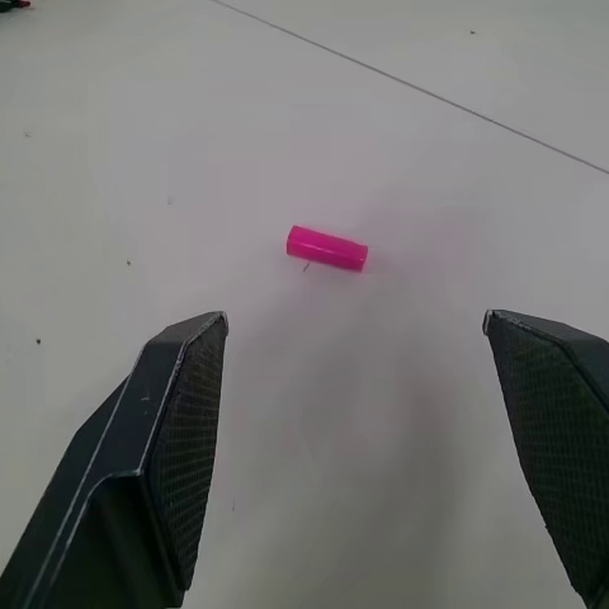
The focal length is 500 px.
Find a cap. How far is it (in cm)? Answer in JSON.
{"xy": [327, 249], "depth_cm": 17.5}
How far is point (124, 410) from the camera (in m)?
0.065
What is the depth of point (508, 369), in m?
0.093
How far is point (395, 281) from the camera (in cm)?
17.7
